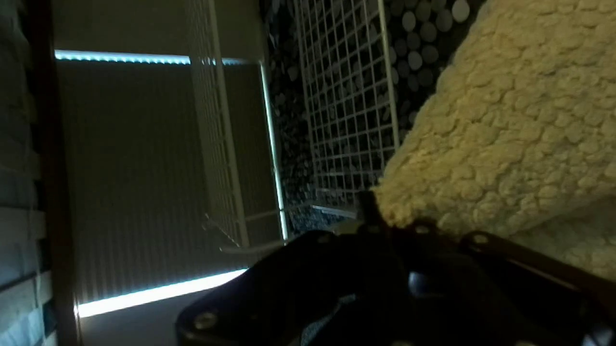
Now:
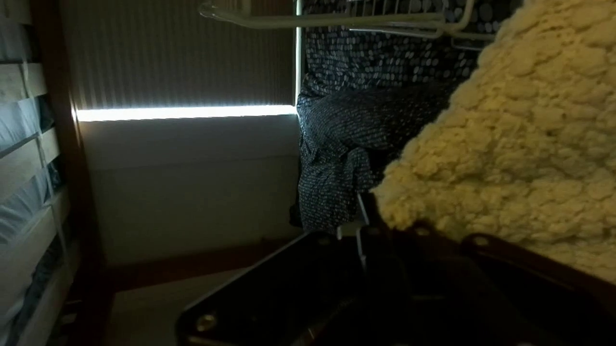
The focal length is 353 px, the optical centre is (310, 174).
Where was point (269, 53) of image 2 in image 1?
[255, 219]
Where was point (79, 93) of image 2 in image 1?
[82, 290]
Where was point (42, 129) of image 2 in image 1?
[46, 335]
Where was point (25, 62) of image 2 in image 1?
[38, 274]
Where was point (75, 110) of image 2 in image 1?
[77, 307]
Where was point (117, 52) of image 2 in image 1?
[119, 245]
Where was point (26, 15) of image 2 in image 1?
[42, 231]
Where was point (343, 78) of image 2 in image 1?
hidden
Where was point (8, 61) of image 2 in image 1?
[24, 278]
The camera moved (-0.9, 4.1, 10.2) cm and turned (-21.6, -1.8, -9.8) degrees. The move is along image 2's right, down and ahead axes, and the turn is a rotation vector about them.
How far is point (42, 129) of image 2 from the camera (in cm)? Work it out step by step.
Same point in image 1: (46, 335)
Lens distortion: small
Corrected for the turn = (46, 335) rotated by (21.6, 1.8, 9.8) degrees = (69, 150)
Parallax in x = 69 - 42 = 27 px
Pixels from centre = 69 - 310 = -241 px
Depth = (focal length * move right - pixels from centre * move ahead) / parallax = (353 * (-0.9) - (-241) * 10.2) / 27 = (-317.7 - (-2458.2)) / 27 = 2140.5 / 27 = 79.3 cm
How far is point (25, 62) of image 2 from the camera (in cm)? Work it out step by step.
Same point in image 1: (38, 274)
Lens distortion: small
Corrected for the turn = (38, 274) rotated by (21.6, 1.8, 9.8) degrees = (56, 93)
Parallax in x = 56 - 25 = 31 px
Pixels from centre = 56 - 310 = -254 px
Depth = (focal length * move right - pixels from centre * move ahead) / parallax = (353 * (-0.9) - (-254) * 10.2) / 31 = (-317.7 - (-2590.8)) / 31 = 2273.1 / 31 = 73.3 cm
